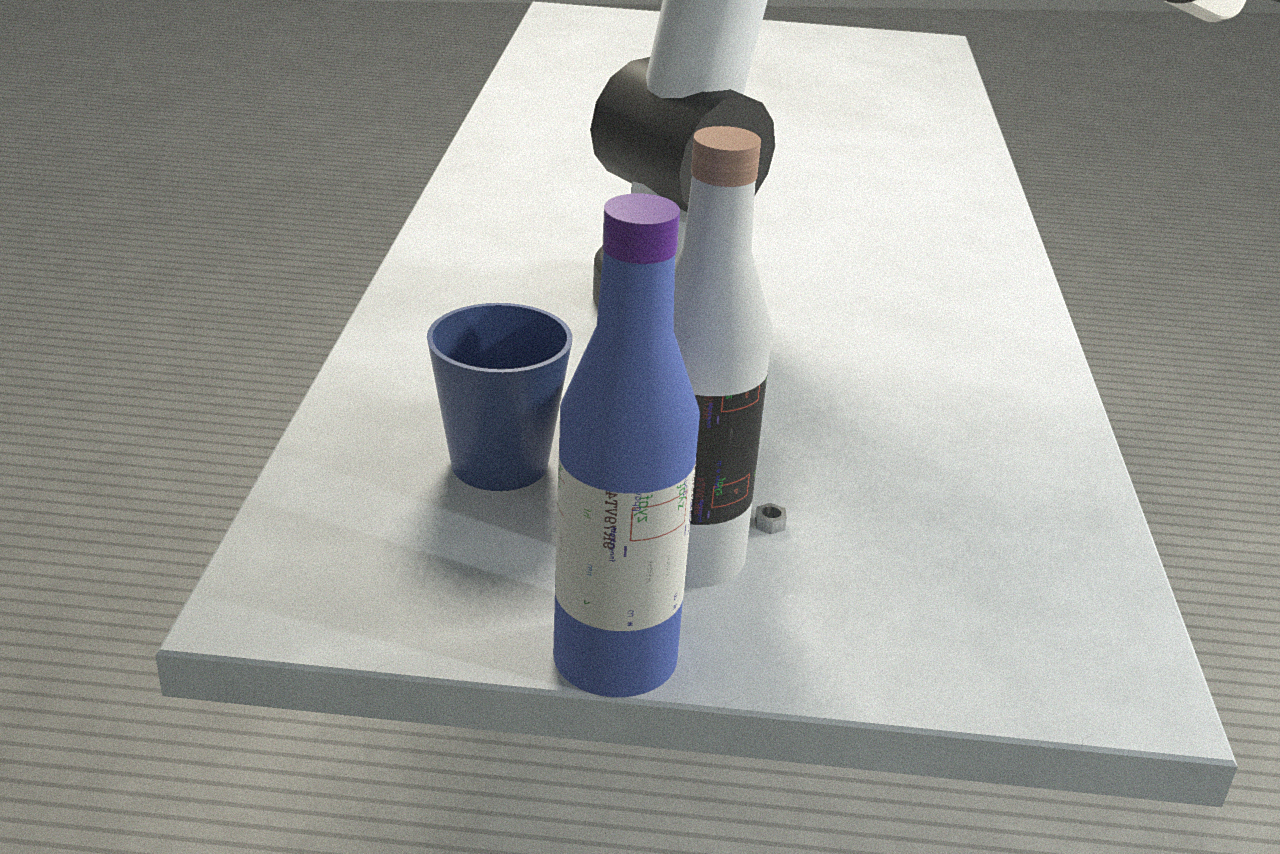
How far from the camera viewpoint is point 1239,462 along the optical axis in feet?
6.910

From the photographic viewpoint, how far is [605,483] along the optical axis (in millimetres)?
587

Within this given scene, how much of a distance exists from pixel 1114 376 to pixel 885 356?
4.931 ft

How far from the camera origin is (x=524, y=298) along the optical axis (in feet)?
3.236

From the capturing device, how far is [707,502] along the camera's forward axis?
2.271ft

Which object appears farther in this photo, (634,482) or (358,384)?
(358,384)

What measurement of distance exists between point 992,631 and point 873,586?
0.064 meters

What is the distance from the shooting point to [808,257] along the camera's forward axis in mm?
1070

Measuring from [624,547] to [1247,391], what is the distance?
196.9cm

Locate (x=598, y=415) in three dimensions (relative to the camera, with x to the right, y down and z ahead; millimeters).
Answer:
(-17, -5, 576)

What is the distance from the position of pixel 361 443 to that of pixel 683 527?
27.4 centimetres

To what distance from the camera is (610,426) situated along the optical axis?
57.5cm

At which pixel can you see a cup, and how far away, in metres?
[499, 403], 0.744 metres

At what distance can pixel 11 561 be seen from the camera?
5.739 feet

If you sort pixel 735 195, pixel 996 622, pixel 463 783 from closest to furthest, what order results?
pixel 735 195, pixel 996 622, pixel 463 783

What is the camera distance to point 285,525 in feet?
2.450

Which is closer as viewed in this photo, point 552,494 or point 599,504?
point 599,504

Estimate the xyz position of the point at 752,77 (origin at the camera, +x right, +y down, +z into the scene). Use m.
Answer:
(0.115, -0.358, 1.434)
